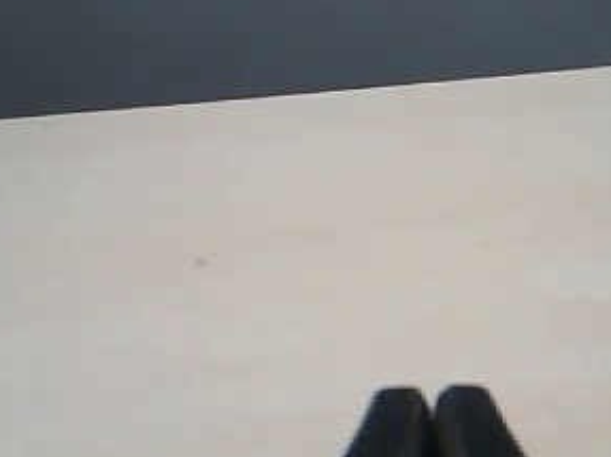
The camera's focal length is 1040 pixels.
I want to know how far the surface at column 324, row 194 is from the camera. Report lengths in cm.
57.5 centimeters

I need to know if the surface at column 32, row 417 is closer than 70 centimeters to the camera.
Yes

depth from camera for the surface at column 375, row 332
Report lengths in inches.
18.2 inches

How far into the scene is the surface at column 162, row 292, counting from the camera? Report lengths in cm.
50.6 centimeters

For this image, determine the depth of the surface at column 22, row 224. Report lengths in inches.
22.6 inches

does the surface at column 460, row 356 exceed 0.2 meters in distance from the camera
Yes

